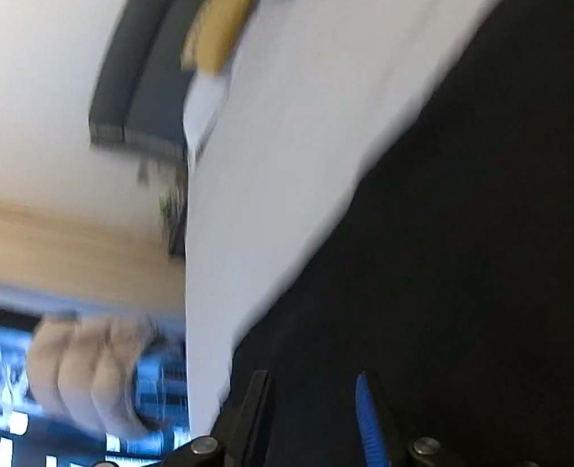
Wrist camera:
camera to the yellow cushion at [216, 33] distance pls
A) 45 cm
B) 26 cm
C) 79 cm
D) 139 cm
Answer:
D)
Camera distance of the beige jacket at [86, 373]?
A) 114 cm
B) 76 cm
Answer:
A)
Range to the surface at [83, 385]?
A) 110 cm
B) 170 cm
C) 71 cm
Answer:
A)
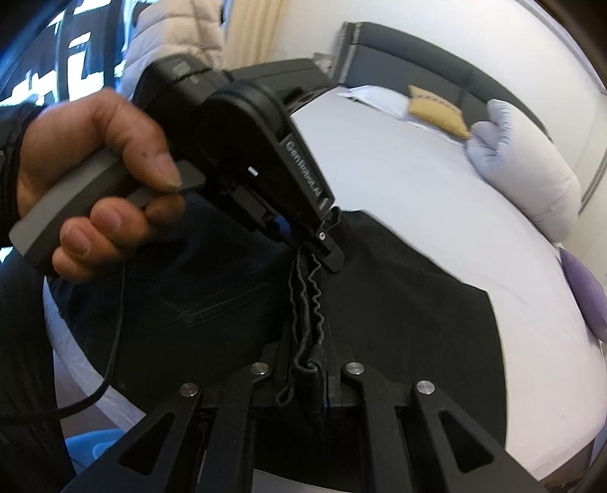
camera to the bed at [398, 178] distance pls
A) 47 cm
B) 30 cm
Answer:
A)
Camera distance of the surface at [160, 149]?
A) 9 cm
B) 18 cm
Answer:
A)
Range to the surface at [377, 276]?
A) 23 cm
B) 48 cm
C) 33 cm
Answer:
A)
